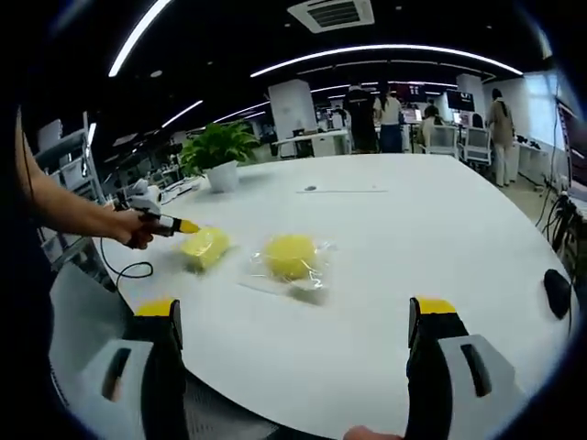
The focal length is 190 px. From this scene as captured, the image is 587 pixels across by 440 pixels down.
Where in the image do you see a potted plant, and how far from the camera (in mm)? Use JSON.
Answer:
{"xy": [218, 151], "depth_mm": 763}

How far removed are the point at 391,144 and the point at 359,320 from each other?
276.3 cm

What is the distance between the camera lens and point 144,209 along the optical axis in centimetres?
33.4

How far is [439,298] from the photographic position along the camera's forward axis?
187 mm

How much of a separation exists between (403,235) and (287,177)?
610 millimetres

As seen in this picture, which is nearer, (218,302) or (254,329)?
(254,329)

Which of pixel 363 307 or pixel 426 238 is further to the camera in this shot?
pixel 426 238

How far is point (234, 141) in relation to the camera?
789 millimetres

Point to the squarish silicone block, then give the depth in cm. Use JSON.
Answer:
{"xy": [205, 247], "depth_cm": 34.7}

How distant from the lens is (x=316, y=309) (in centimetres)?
23.1

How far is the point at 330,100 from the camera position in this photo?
193.48 inches

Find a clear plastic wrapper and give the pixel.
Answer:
(274, 282)

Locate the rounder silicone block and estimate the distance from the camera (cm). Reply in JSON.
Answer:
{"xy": [291, 257], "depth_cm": 28.2}

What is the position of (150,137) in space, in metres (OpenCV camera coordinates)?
(-4.372, -2.440, 4.271)

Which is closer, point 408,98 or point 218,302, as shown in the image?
point 218,302

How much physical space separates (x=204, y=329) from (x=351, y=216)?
369 millimetres

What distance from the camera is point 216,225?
0.53 metres

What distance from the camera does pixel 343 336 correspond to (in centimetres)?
18.7

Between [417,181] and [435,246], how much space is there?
36.5 cm

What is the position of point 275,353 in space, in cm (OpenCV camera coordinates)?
(-2.2, 15.6, 18.1)

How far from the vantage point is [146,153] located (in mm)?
4304
